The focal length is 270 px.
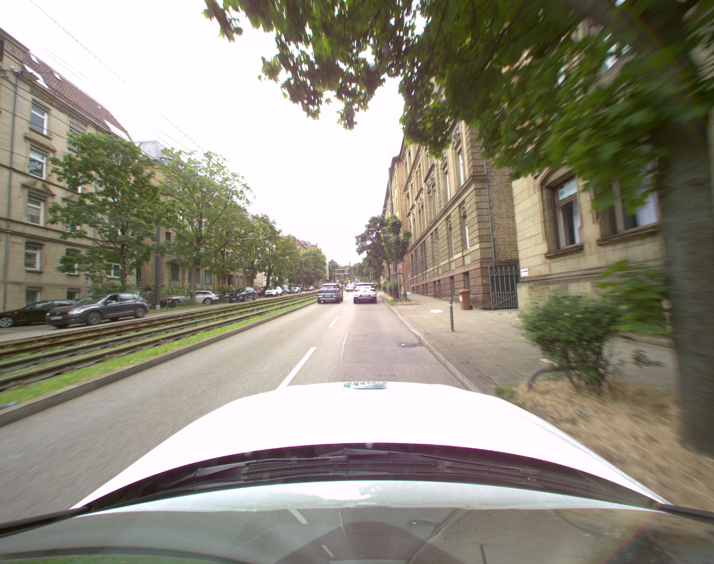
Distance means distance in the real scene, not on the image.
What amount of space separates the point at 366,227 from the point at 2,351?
906 inches

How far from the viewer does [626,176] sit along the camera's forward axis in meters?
2.07

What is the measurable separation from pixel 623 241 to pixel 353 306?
14.1 meters

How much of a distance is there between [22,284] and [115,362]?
22623mm

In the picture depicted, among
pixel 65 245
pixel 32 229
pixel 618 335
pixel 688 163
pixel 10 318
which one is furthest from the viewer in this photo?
pixel 65 245

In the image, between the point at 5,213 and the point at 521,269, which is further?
the point at 5,213

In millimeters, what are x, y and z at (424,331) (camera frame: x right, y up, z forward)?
(1783, -1454, 7624)

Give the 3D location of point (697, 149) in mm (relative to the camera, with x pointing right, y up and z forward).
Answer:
(2368, 911, 1888)

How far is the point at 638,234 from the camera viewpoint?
16.4 feet

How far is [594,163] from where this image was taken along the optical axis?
2.00 m

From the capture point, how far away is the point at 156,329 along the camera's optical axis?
1034cm

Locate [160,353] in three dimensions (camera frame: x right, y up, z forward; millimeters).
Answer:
(-4277, -1527, 5667)

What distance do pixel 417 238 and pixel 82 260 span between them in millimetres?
25551

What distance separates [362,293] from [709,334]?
699 inches

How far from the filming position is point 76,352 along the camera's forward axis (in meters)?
6.69

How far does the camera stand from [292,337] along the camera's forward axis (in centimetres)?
760

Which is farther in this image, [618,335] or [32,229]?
[32,229]

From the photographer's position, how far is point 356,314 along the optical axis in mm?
12919

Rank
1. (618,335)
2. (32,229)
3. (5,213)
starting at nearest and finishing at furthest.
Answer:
(618,335) < (5,213) < (32,229)

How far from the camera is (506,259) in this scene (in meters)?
12.0

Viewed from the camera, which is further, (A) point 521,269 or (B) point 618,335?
(A) point 521,269

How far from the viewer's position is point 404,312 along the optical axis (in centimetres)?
1250

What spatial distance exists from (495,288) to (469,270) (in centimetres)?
180
